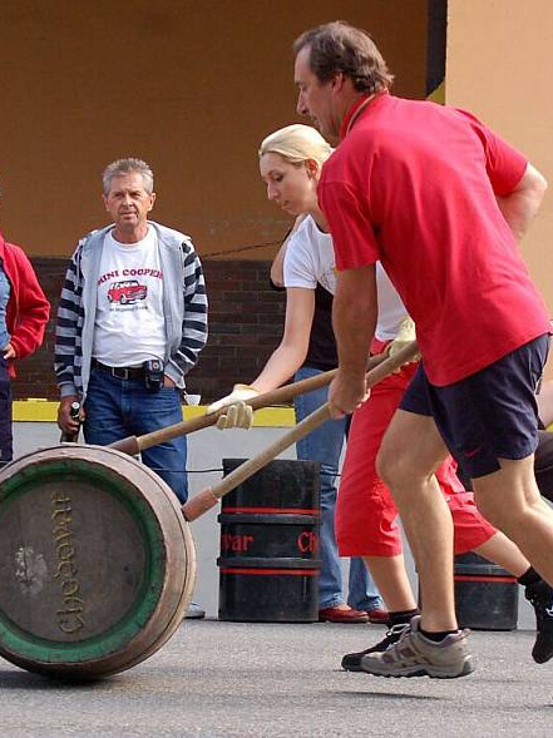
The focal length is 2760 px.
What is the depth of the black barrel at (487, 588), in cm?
1209.2
